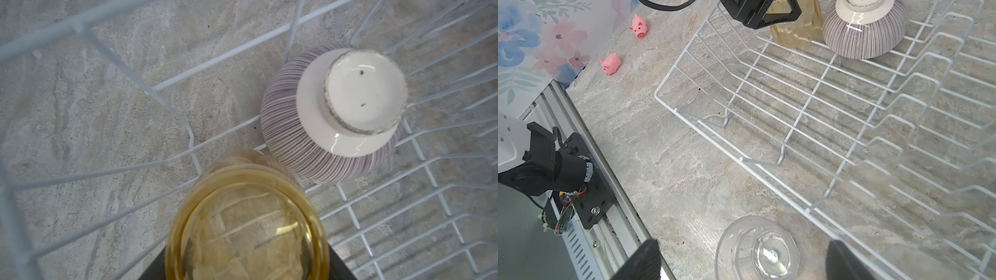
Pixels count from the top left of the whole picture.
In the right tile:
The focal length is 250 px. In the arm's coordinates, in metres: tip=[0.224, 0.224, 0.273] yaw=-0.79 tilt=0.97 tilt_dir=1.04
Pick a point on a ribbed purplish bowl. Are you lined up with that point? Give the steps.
Ribbed purplish bowl: at (863, 27)
Spot straight below the gripper: (813, 243)
Gap right in the picture: about 0.099 m
Gap up in the picture: about 0.231 m
Picture right, in the arm's axes = (cos(yaw), sin(yaw)) = (cos(-0.79), sin(-0.79)) = (0.704, -0.710)
Picture up, in the arm's axes = (-sin(yaw), cos(yaw)) = (0.710, 0.704)
Move = gap right * picture right + gap up * picture up = 0.099 * (0.704, -0.710) + 0.231 * (0.710, 0.704) = (0.234, 0.092) m
Target = tip + move = (0.224, 0.224) + (0.234, 0.092) = (0.458, 0.316) m
Length of the move = sqrt(0.234^2 + 0.092^2) = 0.251 m
Lined up (within 0.02 m)? 0.251 >= 0.02, so no
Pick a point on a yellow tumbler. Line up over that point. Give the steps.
Yellow tumbler: at (803, 16)
Spot straight below the gripper: (813, 243)
Gap right in the picture: about 0.028 m, ignoring height (the point only appears left of the landing spot because of the viewpoint)
Gap up in the picture: about 0.269 m
Picture right, in the arm's axes = (cos(yaw), sin(yaw)) = (cos(-0.79), sin(-0.79)) = (0.704, -0.710)
Picture up, in the arm's axes = (-sin(yaw), cos(yaw)) = (0.710, 0.704)
Move = gap right * picture right + gap up * picture up = 0.028 * (0.704, -0.710) + 0.269 * (0.710, 0.704) = (0.211, 0.169) m
Target = tip + move = (0.224, 0.224) + (0.211, 0.169) = (0.435, 0.393) m
Length of the move = sqrt(0.211^2 + 0.169^2) = 0.270 m
Lined up to begin with (within 0.02 m)? 0.270 >= 0.02, so no
